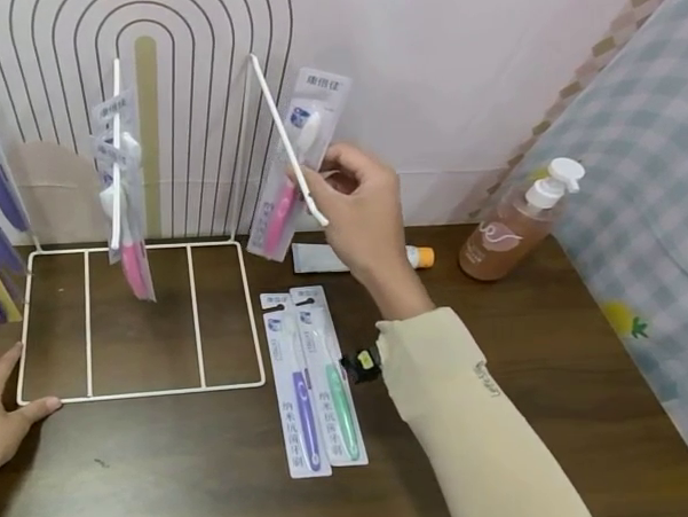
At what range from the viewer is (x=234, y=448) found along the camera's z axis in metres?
0.528

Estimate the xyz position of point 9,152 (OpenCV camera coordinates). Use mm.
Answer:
(-322, -117, 481)

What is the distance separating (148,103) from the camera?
47.5 cm

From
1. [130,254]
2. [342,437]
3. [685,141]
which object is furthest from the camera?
[685,141]

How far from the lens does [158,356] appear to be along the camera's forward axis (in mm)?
563

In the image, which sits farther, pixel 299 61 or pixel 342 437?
pixel 342 437

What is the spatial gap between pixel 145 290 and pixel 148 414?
0.145 m

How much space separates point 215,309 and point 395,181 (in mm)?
275

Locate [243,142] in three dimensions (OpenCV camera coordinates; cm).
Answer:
(-10.1, -13.0, 54.8)

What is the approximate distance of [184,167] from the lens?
0.561 meters

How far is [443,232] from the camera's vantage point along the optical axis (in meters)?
0.782

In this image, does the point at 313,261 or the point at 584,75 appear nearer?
the point at 584,75

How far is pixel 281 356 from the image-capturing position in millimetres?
601

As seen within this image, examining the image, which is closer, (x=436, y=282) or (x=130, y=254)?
(x=130, y=254)

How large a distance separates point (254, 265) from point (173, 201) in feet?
0.437

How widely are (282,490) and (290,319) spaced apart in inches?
8.03

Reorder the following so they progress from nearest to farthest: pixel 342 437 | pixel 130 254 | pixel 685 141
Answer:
pixel 130 254, pixel 342 437, pixel 685 141

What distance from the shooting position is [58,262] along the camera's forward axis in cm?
60.2

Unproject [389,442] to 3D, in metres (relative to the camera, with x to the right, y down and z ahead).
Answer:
(0.045, 0.208, 0.578)

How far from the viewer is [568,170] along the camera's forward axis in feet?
2.005

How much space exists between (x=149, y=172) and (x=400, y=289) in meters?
0.301

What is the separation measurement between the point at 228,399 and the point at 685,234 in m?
0.520

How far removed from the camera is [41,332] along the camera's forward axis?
54.2 centimetres
